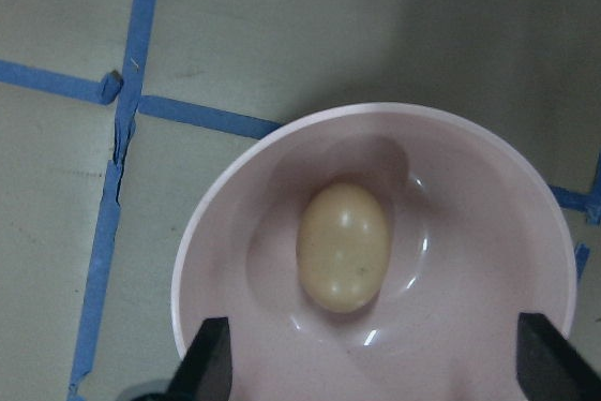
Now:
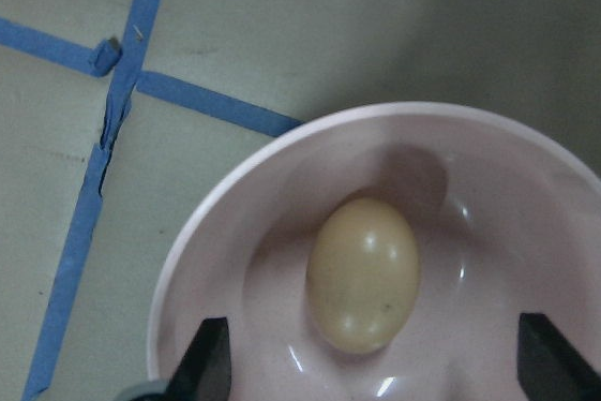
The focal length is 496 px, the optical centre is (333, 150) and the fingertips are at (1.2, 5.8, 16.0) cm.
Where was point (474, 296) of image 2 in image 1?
[438, 255]
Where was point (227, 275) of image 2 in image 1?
[231, 258]
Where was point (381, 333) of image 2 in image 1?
[363, 292]
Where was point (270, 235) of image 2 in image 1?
[264, 221]
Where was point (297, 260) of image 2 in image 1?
[289, 238]
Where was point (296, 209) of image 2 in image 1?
[283, 197]
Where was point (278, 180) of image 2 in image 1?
[264, 174]
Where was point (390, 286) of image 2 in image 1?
[365, 253]
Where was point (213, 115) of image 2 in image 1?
[206, 126]
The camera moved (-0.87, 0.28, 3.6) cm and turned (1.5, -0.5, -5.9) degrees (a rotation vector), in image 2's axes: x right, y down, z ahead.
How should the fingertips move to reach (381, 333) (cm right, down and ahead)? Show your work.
In image 1: (363, 292)
Lens distortion: small
With the camera's turn undone = (363, 292) rotated by (-1.5, 0.5, 5.9) degrees = (352, 309)
Disparity in x = 352 - 381 = -29 px
Pixels from centre = 352 - 333 = 19 px
Depth = (focal length × move right - pixels from centre × move ahead) / disparity = (496 × (-0.87) - 19 × 3.6) / (-29) = (-431.52 - 68.4) / (-29) = -499.92 / (-29) = 17.2 cm
Right of the camera = (x - centre x) × depth / focal length = (381 - 333) × 17.2 / 496 = 1.7 cm
Down from the camera = (y - centre y) × depth / focal length = (333 - 150) × 17.2 / 496 = 6.3 cm
Offset = (right, down, depth) - fingertips = (1.7, 6.3, 17.2) - (1.2, 5.8, 16.0) = (0.5, 0.5, 1.2) cm
Would closing now pinch that exact spot? maybe
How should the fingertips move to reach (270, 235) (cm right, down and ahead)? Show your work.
In image 1: (264, 221)
Lens distortion: small
With the camera's turn undone = (264, 221) rotated by (-1.5, 0.5, 5.9) degrees = (261, 227)
Disparity in x = 261 - 270 = -9 px, too small to triangulate
Depth ≈ 18.4 cm
Right of the camera = (x - centre x) × depth / focal length = (270 - 333) × 18.4 / 496 = -2.3 cm
Down from the camera = (y - centre y) × depth / focal length = (235 - 150) × 18.4 / 496 = 3.2 cm
Offset = (right, down, depth) - fingertips = (-2.3, 3.2, 18.4) - (1.2, 5.8, 16.0) = (-3.5, -2.6, 2.4) cm
Would closing now pinch that exact spot? no
